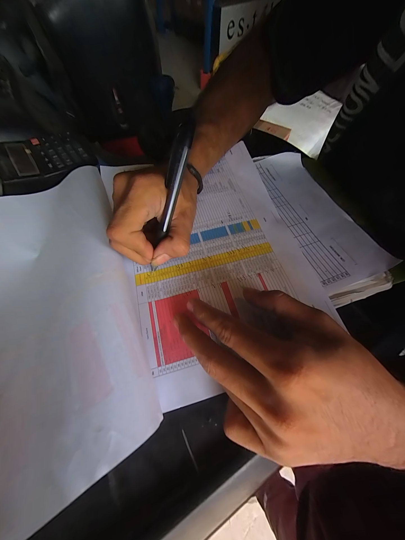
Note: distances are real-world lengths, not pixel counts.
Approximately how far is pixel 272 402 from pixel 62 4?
0.843 meters

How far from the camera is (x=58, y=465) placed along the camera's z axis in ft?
0.372

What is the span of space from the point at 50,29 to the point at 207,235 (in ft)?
2.508

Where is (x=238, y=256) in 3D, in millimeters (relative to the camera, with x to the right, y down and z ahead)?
(40, -15, 208)

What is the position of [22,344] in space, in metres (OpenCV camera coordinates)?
(-0.156, 0.064, 0.163)

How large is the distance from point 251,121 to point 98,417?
0.362 meters

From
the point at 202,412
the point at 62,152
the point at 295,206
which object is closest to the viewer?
the point at 202,412

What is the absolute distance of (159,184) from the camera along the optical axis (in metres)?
0.159

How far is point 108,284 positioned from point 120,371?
6.8 centimetres

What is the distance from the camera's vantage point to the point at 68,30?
52.3 centimetres

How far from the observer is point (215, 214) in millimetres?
235

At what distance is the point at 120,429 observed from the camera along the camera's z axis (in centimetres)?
10.9

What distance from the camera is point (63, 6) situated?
43.7cm

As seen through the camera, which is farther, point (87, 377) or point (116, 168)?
point (116, 168)

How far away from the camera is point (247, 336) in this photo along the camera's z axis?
125 mm

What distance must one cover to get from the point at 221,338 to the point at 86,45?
969mm

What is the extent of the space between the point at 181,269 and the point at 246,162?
0.649 feet

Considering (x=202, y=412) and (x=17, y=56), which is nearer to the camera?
(x=202, y=412)

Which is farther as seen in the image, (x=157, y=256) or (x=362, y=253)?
(x=362, y=253)

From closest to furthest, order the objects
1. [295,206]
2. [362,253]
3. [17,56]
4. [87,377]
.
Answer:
1. [87,377]
2. [362,253]
3. [295,206]
4. [17,56]

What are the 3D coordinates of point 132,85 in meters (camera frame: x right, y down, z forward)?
(-0.268, -0.705, 0.719)

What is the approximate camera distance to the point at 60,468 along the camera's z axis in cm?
11.2

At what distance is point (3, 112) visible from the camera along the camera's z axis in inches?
11.11
